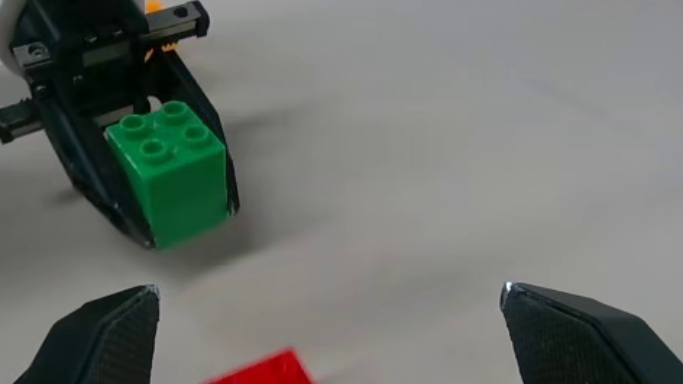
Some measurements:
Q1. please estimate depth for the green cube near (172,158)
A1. roughly 19 centimetres

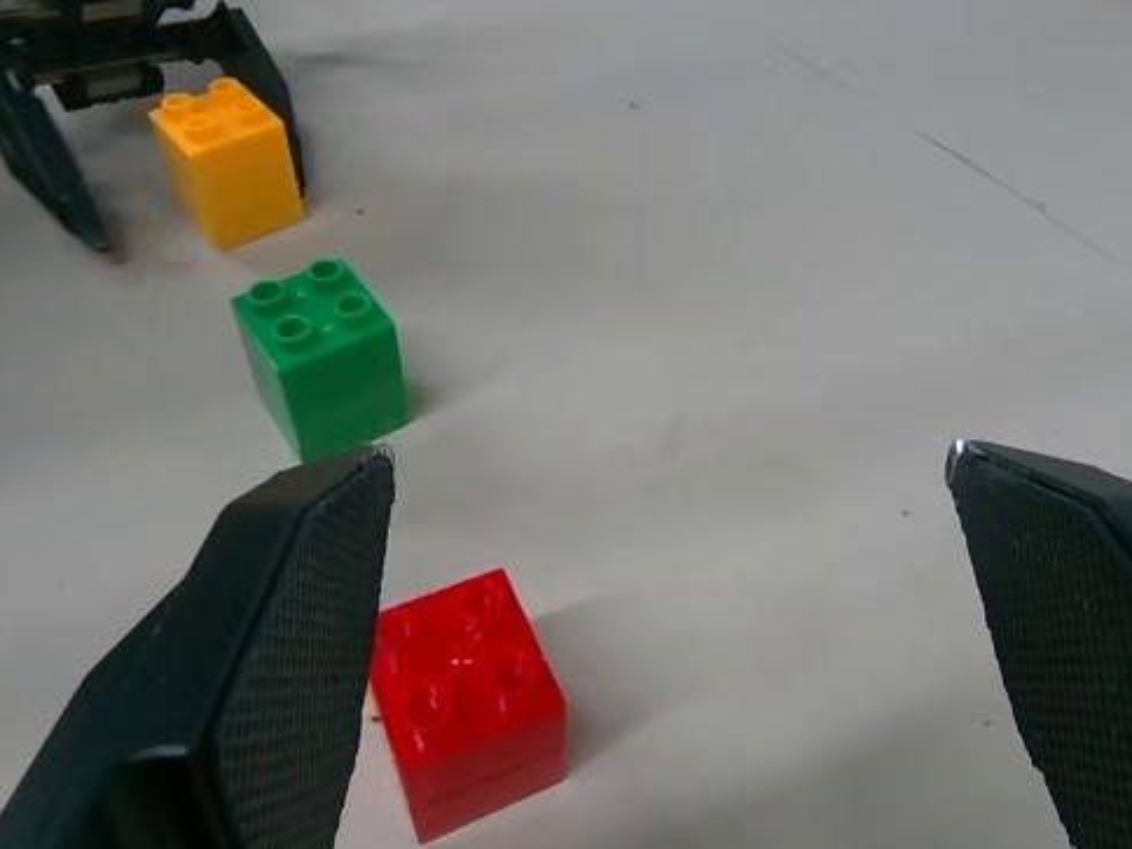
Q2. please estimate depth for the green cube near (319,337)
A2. roughly 22 centimetres

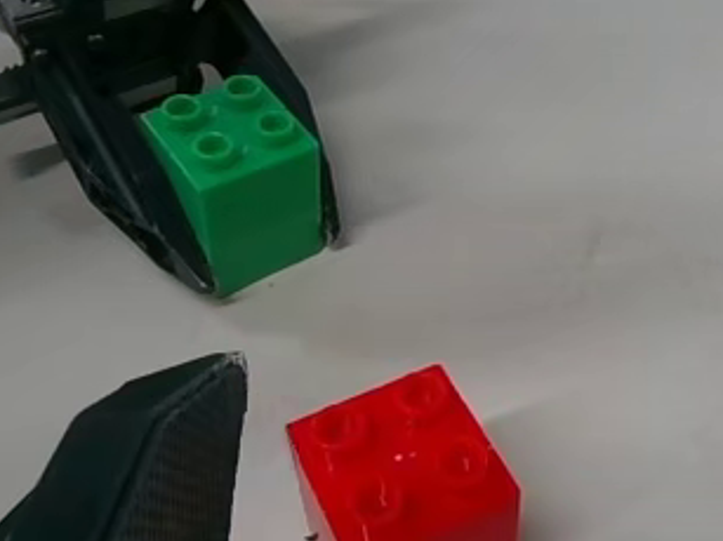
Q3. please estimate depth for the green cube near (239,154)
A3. roughly 21 centimetres

